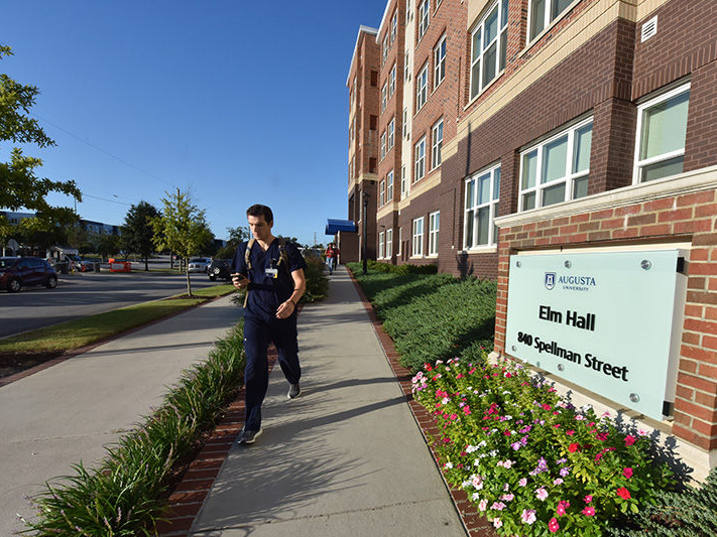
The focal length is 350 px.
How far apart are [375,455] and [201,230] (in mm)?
13191

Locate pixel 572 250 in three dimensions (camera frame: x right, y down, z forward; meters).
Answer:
(1.68, -0.14, 2.65)

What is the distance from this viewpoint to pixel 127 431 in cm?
315

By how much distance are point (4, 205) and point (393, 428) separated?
606cm

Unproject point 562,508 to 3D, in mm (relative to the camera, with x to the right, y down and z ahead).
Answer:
(960, 1129, 1590)

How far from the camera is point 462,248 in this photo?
955cm

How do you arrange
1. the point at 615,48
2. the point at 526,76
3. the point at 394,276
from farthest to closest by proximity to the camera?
the point at 394,276 → the point at 526,76 → the point at 615,48

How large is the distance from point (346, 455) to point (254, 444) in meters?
0.78

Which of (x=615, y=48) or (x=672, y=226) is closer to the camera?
(x=672, y=226)

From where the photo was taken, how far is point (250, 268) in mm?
3177

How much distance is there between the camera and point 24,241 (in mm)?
47366

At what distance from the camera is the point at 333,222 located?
1339 inches

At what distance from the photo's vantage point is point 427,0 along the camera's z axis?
13.9 metres

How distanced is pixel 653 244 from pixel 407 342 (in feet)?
11.1

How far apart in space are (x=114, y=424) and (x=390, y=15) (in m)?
25.3

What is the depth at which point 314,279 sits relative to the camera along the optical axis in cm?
1066

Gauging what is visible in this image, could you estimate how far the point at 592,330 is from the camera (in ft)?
7.58

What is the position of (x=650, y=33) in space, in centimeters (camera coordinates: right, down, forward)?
(401, -322, 457)

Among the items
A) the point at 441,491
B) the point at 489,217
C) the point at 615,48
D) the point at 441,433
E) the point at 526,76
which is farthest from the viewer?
the point at 489,217

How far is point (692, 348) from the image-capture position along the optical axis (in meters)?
1.78

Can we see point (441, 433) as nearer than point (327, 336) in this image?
Yes

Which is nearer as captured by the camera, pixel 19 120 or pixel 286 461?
pixel 286 461

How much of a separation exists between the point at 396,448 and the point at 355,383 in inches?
56.4
